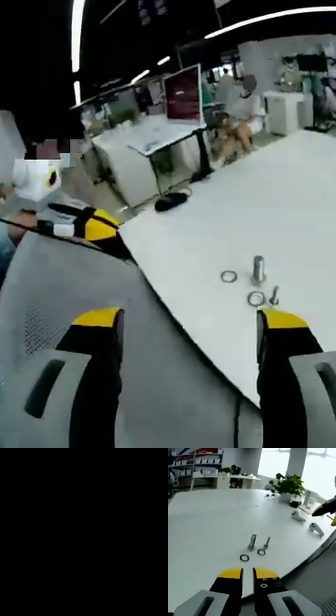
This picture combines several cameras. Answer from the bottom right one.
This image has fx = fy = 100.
The distance between the lens and the thin threaded stud at x=267, y=543 is 402 mm.
The distance between the lens and the upright metal cylinder at x=252, y=542 is 375 mm.
The distance between the lens and the white desk at x=211, y=517 is 538 mm.
The distance between the lens and the surface at x=310, y=452 is 1749 mm.
The distance between the lens and the surface at x=222, y=486 is 2790 mm.
The distance between the lens and the surface at x=296, y=466 is 2280 mm.
Looking through the camera, the surface at x=281, y=529 is about 567 mm away.
